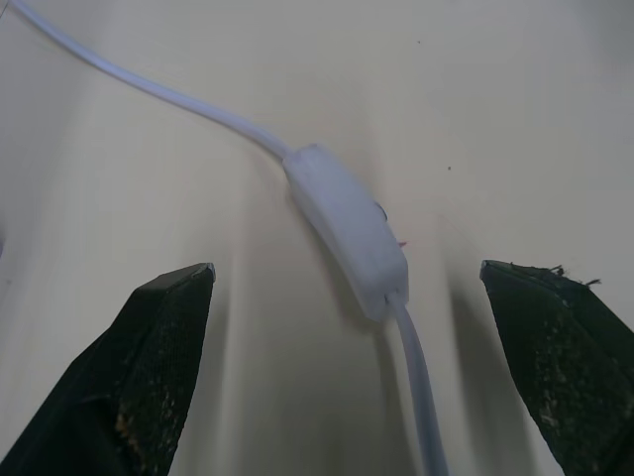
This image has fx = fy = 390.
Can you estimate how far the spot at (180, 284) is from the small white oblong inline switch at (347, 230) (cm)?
4.5cm
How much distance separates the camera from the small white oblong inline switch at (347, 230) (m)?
0.106m
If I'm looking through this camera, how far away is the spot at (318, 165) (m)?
0.116m
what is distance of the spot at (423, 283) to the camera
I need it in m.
0.120m
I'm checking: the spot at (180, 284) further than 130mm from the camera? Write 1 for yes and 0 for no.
0
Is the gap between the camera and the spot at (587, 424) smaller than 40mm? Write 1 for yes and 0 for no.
0
